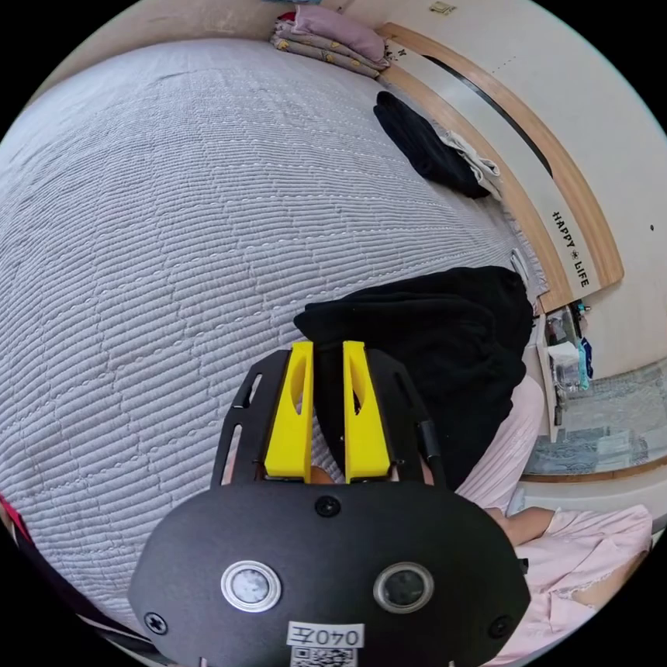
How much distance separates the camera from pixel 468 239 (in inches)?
21.81

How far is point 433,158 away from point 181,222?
68.1cm

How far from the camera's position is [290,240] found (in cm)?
25.3

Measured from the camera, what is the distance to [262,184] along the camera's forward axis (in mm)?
259

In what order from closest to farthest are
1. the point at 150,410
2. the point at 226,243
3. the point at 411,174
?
the point at 150,410
the point at 226,243
the point at 411,174

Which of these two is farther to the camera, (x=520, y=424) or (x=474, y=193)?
(x=474, y=193)

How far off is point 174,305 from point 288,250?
0.141 meters

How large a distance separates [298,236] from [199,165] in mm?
189

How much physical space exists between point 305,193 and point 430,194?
42.8 cm

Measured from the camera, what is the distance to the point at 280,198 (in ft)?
0.875

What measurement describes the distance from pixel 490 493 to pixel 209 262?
743 millimetres

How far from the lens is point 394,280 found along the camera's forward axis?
1.061ft

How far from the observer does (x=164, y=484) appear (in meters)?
0.126

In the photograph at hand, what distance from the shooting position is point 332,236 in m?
0.289

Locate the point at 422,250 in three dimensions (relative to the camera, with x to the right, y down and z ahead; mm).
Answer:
(175, -165, 393)

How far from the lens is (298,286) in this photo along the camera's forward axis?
24.1 centimetres

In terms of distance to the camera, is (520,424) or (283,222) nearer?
(283,222)

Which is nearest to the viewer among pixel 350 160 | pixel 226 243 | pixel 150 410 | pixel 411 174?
pixel 150 410

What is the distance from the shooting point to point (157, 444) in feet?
0.444

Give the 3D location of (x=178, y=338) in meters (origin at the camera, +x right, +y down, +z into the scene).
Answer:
(-0.141, 0.004, 0.169)

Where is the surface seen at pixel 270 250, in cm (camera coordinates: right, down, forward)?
(-7.3, -9.6, 23.6)

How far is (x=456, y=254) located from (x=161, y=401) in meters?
0.608

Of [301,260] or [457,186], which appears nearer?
[301,260]
